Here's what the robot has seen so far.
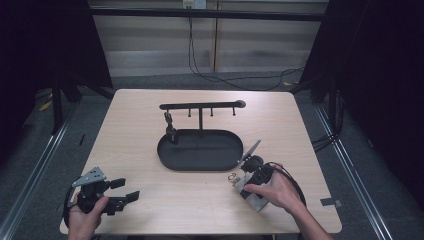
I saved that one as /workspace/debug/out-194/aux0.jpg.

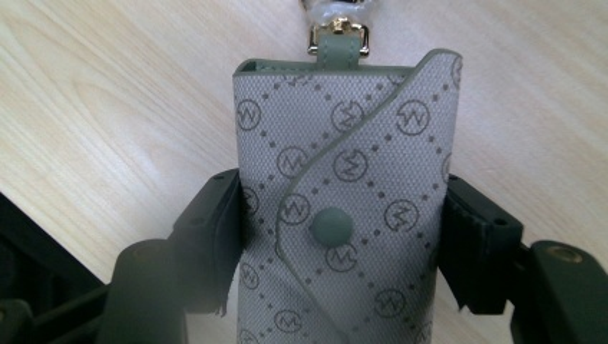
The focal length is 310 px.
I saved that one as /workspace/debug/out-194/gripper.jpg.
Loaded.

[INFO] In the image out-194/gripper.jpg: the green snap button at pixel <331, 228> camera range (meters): 0.077
